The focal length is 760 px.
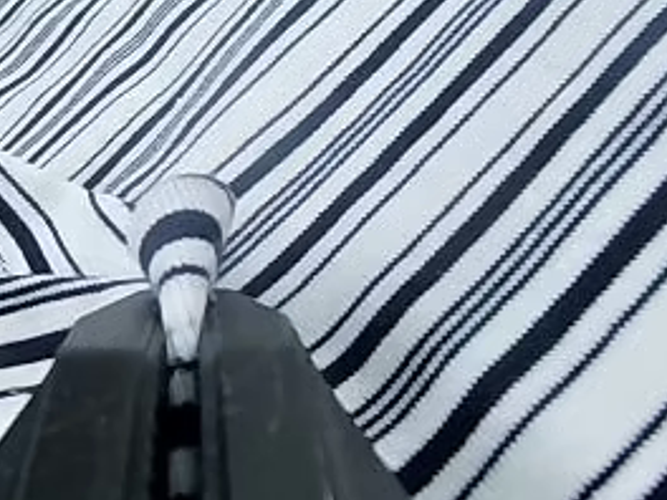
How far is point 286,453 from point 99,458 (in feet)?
0.052

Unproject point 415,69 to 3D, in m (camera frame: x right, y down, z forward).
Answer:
(0.015, -0.034, 0.149)

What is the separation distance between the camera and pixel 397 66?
0.151m

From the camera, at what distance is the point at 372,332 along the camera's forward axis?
0.120 meters

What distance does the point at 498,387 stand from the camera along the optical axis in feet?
0.356

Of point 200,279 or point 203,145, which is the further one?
point 203,145

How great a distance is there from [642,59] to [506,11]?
0.028 meters

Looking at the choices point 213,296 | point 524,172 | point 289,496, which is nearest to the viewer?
point 289,496

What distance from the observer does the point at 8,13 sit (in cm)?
22.4

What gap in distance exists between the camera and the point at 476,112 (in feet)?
0.454

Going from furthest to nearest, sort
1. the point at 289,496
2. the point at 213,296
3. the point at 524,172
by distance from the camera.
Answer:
the point at 524,172 > the point at 213,296 > the point at 289,496

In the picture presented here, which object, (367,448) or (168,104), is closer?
(367,448)

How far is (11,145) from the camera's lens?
180 millimetres

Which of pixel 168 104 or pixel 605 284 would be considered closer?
pixel 605 284

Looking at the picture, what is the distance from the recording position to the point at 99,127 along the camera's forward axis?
172 mm

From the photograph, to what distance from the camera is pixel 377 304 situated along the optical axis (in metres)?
0.122

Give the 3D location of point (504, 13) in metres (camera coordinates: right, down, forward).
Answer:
(0.031, -0.043, 0.149)

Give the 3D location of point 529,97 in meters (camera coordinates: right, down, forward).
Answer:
(0.032, -0.026, 0.136)

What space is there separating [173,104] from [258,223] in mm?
46

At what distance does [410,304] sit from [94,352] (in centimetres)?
5.7

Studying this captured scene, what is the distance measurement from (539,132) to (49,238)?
0.277 feet

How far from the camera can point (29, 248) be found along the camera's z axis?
129 mm
